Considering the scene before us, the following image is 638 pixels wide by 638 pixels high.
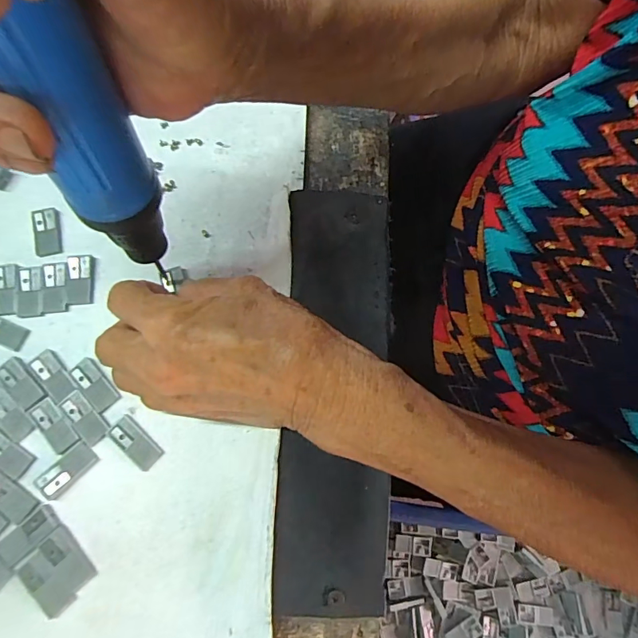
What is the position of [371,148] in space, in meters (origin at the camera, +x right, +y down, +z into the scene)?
(0.033, -0.107, 0.273)

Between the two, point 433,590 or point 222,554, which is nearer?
point 222,554

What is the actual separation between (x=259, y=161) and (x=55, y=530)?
221 mm

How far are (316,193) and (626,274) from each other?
0.162m

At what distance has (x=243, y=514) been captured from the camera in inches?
8.12

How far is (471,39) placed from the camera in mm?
217

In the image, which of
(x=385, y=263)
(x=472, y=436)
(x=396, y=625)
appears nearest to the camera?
(x=472, y=436)

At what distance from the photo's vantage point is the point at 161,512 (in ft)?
0.694

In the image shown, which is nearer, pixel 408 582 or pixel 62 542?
pixel 62 542

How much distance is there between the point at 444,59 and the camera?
0.709ft

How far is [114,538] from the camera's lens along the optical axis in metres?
0.209

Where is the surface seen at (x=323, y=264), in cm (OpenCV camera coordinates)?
(0.2, -3.0, 23.8)

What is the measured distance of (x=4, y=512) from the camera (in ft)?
0.687

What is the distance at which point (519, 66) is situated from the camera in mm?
242

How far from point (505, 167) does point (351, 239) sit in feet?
0.350

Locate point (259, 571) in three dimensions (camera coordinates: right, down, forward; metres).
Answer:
(-0.027, 0.112, 0.194)

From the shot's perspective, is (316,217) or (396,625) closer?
(316,217)

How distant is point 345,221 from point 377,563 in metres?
0.174

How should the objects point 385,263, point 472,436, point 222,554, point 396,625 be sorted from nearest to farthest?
point 472,436 → point 222,554 → point 385,263 → point 396,625

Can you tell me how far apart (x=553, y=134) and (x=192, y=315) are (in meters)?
0.206

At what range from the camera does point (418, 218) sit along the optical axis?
36.2 cm

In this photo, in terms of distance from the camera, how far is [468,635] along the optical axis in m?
0.335

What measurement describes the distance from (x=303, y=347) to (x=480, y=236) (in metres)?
0.177
